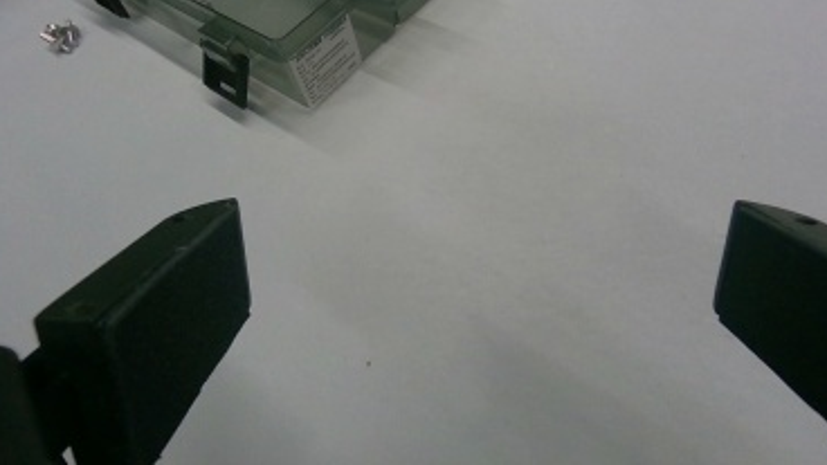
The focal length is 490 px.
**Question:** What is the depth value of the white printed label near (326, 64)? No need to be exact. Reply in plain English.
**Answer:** 8 inches from the camera.

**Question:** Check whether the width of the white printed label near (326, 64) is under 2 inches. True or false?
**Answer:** true

